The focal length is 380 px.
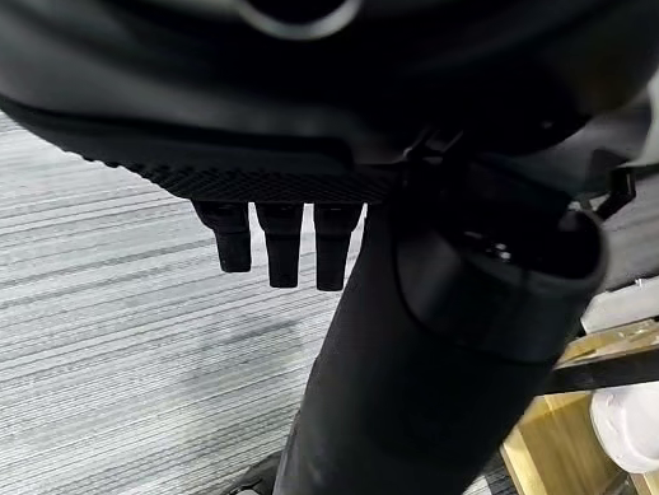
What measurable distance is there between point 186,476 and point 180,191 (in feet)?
1.746

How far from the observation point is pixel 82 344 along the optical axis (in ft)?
1.665

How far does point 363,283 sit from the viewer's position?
62mm

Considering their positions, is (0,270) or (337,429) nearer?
(337,429)

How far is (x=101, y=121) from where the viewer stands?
2.22 inches

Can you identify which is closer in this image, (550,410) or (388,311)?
(388,311)

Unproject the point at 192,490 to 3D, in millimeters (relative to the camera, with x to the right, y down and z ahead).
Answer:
(-177, 315, 481)

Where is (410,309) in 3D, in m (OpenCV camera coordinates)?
(0.011, 0.009, 0.054)

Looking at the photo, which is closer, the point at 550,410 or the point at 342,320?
the point at 342,320

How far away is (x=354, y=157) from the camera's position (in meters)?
0.061

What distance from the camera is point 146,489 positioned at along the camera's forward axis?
471mm

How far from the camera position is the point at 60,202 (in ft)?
1.850

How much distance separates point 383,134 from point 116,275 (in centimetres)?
58.3

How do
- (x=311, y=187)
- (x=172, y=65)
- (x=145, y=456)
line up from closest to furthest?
(x=172, y=65), (x=311, y=187), (x=145, y=456)

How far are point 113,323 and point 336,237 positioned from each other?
504mm

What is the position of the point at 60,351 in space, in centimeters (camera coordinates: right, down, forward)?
(-35.7, 13.9, 49.9)

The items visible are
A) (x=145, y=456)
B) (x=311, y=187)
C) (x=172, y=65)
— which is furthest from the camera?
(x=145, y=456)

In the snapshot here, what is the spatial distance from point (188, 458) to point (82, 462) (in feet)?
0.423

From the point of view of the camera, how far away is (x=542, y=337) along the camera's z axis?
0.050 m

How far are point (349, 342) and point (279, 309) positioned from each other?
0.526 metres

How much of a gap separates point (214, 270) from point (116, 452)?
26.8 cm

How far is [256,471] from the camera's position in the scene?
49.4 centimetres

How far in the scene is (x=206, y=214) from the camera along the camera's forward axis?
0.119 metres
